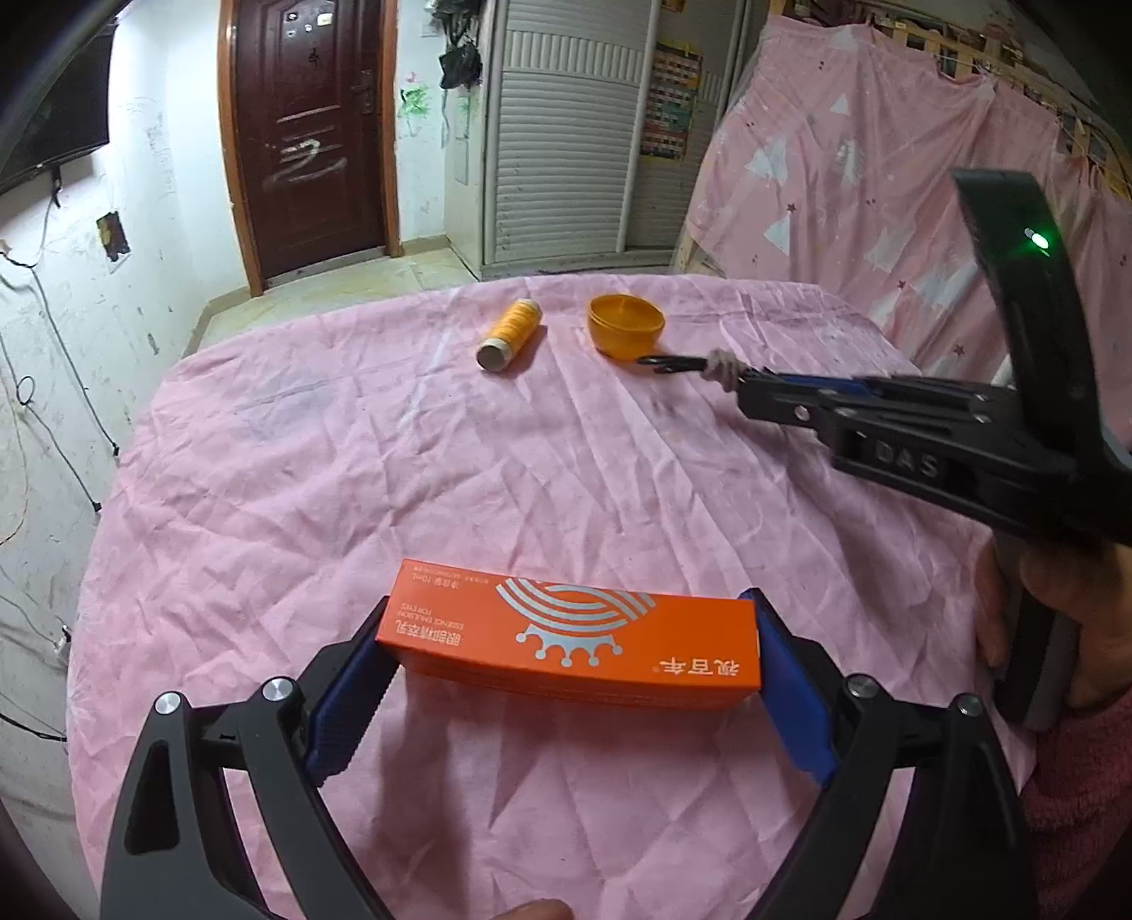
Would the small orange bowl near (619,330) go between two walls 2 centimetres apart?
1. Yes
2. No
2
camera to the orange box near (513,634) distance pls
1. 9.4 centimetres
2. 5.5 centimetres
1
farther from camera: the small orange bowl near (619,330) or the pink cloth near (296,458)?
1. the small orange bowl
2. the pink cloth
1
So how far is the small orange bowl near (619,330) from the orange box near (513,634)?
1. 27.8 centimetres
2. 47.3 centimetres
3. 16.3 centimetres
3
